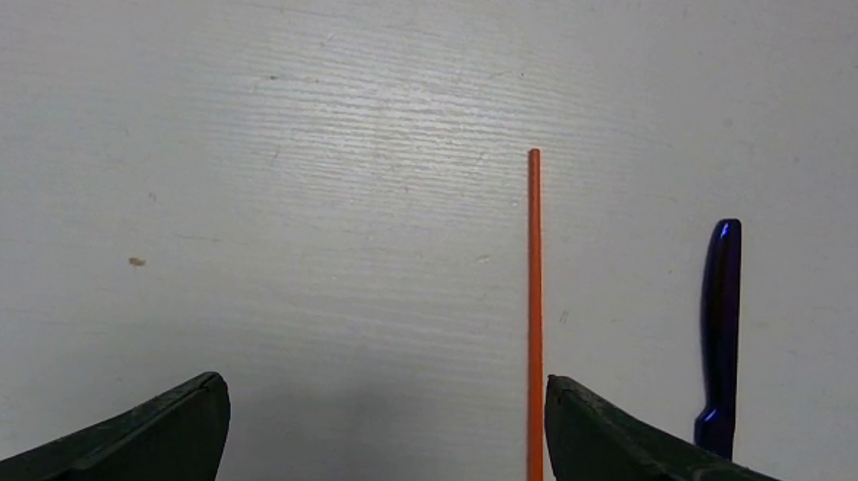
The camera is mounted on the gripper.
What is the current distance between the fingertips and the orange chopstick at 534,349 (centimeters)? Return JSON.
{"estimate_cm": 14.5}
